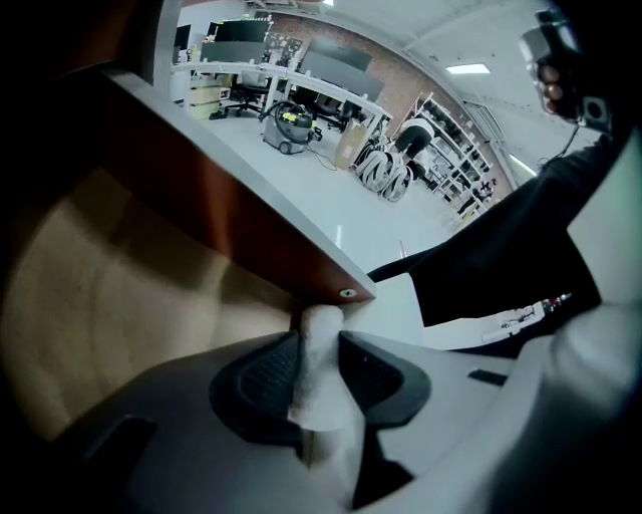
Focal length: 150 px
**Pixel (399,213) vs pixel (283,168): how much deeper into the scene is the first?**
Around 15.1 in, I think.

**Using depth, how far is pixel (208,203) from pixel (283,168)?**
About 54.3 in apart.

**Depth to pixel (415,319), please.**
Roughly 3.7 in from the viewpoint.

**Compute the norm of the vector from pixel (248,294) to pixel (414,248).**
~63.1 in

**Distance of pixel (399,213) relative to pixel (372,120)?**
My estimate is 41.7 in.

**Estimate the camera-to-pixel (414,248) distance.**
That's 53.7 in.

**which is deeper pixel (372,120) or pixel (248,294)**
I think pixel (372,120).

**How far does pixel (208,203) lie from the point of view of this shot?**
The depth is 2.4 in.

